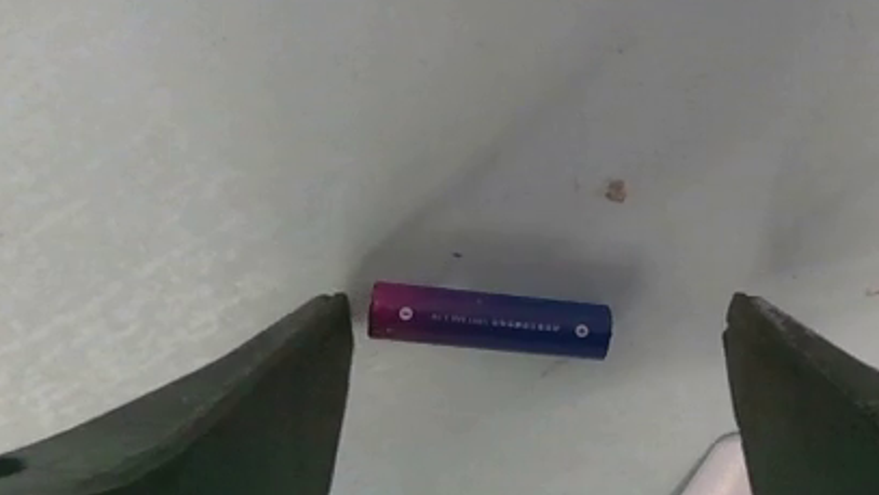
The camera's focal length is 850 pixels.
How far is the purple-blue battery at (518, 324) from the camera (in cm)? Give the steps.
Real size: about 4.3 cm
Opposite edges: (369, 309), (610, 334)
Size in the image = sqrt((610 - 369)^2 + (334 - 309)^2) = 242 px
Distance from the camera = focal length * real size / size in the image = 850 * 4.3 / 242 = 15.1 cm
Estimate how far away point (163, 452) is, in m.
0.081
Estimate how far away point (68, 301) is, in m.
0.150
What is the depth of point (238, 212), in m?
0.147
